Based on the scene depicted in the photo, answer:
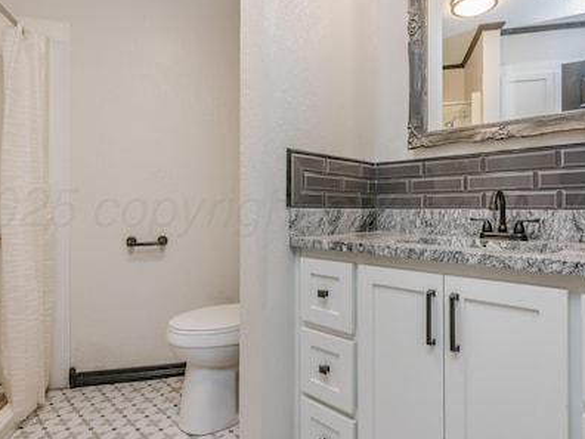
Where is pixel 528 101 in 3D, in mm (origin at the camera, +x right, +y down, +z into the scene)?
(827, -415, 1334)

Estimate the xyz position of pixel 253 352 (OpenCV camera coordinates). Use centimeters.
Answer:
(-13, 44, 130)

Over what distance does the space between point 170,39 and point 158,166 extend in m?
0.76

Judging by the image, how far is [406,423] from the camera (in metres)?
1.06

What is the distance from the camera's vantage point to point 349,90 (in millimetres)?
1610

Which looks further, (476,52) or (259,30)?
(476,52)

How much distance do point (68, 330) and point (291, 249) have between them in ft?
5.03

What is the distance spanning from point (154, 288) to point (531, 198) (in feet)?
6.38

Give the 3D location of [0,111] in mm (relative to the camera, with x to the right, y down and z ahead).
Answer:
(-1540, -571, 2046)

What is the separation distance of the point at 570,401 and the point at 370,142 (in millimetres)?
1224

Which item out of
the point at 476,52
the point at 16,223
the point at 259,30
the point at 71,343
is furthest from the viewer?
the point at 71,343

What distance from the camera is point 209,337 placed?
1.66 m

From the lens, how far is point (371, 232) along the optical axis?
5.53 feet

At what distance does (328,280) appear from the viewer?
4.11ft

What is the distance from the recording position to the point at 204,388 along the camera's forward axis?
1.74m

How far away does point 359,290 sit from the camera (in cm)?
117

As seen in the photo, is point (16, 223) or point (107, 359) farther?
point (107, 359)

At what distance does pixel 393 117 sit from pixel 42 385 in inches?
83.0

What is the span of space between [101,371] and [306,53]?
199 centimetres

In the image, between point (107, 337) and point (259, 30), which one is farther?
point (107, 337)

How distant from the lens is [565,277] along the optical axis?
2.58 ft

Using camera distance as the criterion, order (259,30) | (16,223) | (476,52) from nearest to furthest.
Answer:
(259,30) → (476,52) → (16,223)

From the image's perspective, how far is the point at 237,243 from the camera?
2430 mm
